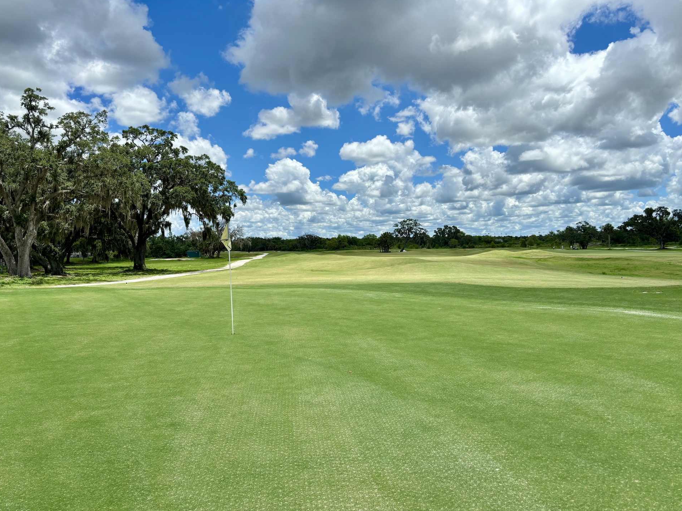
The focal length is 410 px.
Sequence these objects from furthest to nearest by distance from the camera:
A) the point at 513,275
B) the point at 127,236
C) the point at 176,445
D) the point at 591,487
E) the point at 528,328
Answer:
the point at 127,236
the point at 513,275
the point at 528,328
the point at 176,445
the point at 591,487

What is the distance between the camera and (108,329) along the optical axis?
1013 cm

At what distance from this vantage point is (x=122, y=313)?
12696mm

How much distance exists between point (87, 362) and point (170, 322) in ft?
12.6

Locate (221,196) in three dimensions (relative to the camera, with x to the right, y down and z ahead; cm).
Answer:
(-1344, -659, 4612)

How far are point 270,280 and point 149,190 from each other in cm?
1800

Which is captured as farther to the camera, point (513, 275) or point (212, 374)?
point (513, 275)

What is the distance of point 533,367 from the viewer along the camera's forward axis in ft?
21.8

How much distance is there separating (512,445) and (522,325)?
22.1 ft

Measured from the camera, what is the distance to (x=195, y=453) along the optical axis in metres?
4.01

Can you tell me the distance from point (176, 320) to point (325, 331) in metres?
4.54

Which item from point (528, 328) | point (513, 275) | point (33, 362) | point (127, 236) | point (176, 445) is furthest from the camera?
point (127, 236)

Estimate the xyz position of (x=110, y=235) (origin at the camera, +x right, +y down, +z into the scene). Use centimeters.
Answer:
(-2565, -215, 4580)

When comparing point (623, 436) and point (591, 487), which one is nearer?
point (591, 487)

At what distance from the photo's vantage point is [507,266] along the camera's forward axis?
137 ft

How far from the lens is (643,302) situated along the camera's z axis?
569 inches

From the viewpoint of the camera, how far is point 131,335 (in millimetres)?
9447

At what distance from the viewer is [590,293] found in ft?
56.8

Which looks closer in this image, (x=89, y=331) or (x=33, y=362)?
(x=33, y=362)

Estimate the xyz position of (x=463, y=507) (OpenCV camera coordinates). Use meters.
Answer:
(0.94, 1.94, 3.16)

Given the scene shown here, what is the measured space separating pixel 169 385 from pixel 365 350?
3505mm

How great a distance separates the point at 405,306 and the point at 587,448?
990 centimetres

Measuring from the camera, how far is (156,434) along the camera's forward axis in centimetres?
440
